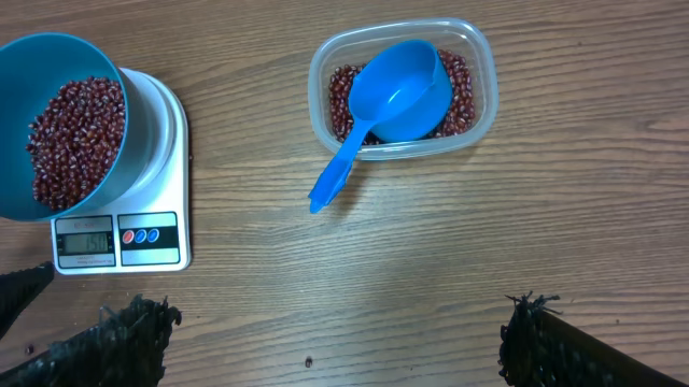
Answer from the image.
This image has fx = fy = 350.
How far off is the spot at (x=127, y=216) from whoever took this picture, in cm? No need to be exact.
~37 centimetres
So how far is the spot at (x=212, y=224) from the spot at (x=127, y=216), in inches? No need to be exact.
~3 inches
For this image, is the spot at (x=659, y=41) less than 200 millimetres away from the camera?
nope
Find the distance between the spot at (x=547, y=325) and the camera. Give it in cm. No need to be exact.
~8 centimetres
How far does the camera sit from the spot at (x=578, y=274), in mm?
~334 millimetres
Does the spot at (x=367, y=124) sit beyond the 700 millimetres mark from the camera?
nope
